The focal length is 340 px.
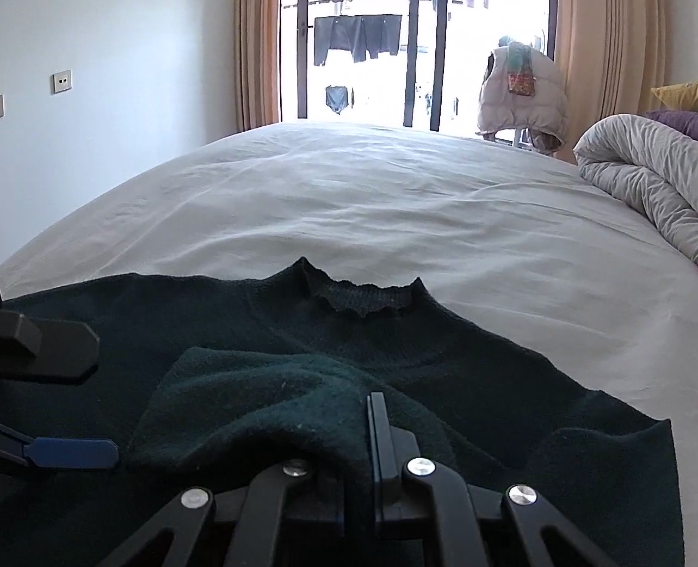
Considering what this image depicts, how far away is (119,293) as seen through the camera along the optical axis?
264mm

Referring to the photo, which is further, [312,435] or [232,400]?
[232,400]

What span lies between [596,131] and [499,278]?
1016 mm

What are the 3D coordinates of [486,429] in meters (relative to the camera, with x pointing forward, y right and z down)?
(0.169, 0.080, 0.083)

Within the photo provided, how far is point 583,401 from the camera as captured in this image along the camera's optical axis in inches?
6.92

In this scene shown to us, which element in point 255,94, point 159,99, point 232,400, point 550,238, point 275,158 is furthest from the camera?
point 255,94

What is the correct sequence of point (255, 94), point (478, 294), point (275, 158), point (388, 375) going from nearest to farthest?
point (388, 375) → point (478, 294) → point (275, 158) → point (255, 94)

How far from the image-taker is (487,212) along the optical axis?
474mm

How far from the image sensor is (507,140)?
5.968ft

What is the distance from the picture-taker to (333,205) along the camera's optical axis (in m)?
0.455

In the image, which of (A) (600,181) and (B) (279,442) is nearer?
(B) (279,442)

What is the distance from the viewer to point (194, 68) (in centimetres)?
153.2

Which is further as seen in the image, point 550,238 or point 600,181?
point 600,181

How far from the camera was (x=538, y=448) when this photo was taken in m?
0.153

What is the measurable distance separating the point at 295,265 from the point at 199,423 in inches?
6.56

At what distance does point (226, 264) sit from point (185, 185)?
1.095 ft

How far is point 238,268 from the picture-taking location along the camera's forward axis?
0.314 m

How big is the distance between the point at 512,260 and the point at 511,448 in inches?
9.76

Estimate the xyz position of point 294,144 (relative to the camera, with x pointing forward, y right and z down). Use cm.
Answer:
(84.0, -14.7, -37.6)

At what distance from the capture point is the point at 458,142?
1.056 metres

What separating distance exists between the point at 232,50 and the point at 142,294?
227.4 centimetres

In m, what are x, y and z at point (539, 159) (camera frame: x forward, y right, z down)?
(1.032, 0.690, -0.476)

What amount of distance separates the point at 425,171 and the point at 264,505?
0.679 metres
